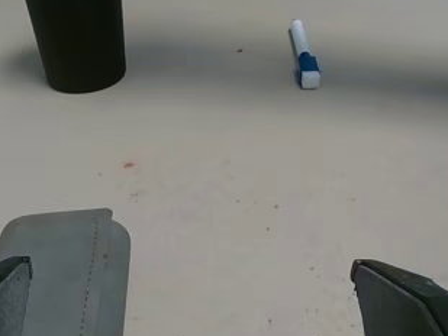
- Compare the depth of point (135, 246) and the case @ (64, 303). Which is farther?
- Point (135, 246)
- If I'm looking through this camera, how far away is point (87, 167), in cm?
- 31.7 cm
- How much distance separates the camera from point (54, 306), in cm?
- 19.7 cm
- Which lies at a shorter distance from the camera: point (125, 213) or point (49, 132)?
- Point (125, 213)
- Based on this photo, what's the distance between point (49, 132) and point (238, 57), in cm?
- 15.4 cm
